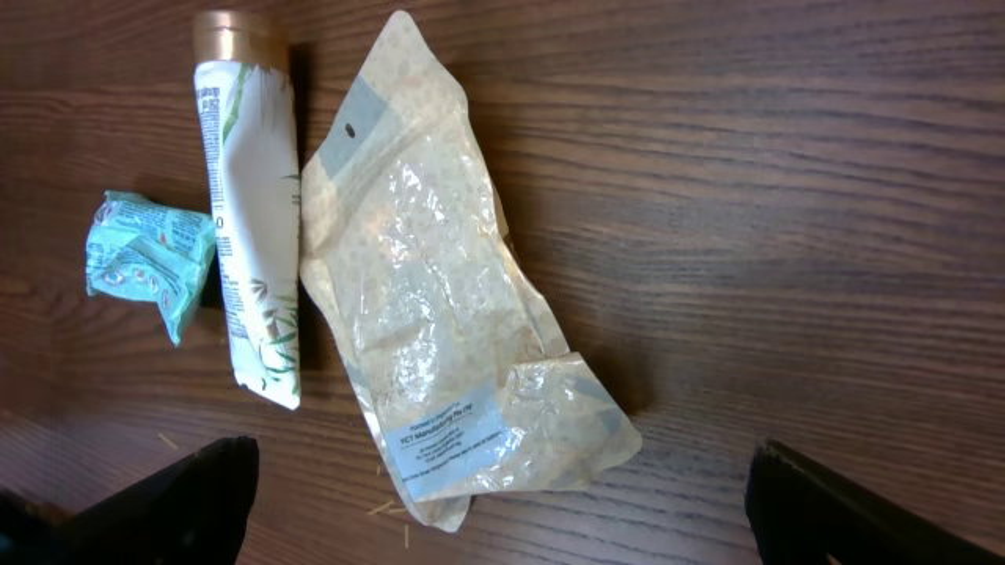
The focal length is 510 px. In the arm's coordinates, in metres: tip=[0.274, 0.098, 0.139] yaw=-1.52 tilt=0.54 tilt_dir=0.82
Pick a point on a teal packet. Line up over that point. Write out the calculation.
Teal packet: pixel (151, 240)
Going straight down, the gripper lands at: (624, 341)
Gap right in the image: about -0.295 m
Gap up in the image: about 0.046 m
Image right, in the arm's axes = (cos(yaw), sin(yaw)) = (cos(-1.52), sin(-1.52)) = (0.051, -0.999)
Image up, in the arm's axes = (-sin(yaw), cos(yaw)) = (0.999, 0.051)
Move = gap right * image right + gap up * image up = -0.295 * (0.051, -0.999) + 0.046 * (0.999, 0.051) = (0.031, 0.297) m
New position = tip + move = (0.274, 0.098) + (0.031, 0.297) = (0.305, 0.395) m
Length of the move = sqrt(0.031^2 + 0.297^2) = 0.299 m
Lined up before the move (within 0.02 m)? 0.299 >= 0.02, so no
